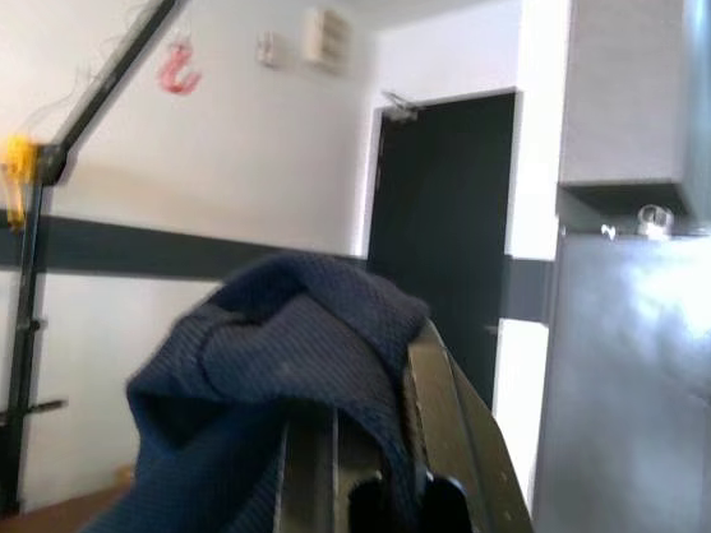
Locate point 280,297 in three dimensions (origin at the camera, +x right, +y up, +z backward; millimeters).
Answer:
(-14, -6, -94)

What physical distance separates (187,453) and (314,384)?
3.6 cm

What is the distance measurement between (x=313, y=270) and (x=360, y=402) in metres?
0.029

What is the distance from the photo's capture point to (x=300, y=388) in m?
0.074

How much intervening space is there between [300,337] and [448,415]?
2.5 cm

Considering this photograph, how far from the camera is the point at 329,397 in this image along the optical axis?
0.072 meters

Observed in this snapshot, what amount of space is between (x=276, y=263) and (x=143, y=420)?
0.044 metres

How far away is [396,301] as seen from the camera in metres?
0.084

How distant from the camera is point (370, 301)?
3.26 inches

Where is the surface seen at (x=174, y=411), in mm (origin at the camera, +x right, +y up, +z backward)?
(-35, -28, -100)

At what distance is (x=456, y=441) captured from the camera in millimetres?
69

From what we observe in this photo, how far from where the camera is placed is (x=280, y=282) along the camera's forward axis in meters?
0.090

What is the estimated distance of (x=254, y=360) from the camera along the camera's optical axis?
80 millimetres

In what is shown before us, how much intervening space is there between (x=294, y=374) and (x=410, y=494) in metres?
0.023

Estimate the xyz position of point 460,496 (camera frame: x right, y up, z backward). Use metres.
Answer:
(0.013, -0.029, -0.065)

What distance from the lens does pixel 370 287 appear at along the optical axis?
85 mm

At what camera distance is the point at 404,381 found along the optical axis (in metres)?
0.080

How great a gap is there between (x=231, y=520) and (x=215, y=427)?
0.015 metres
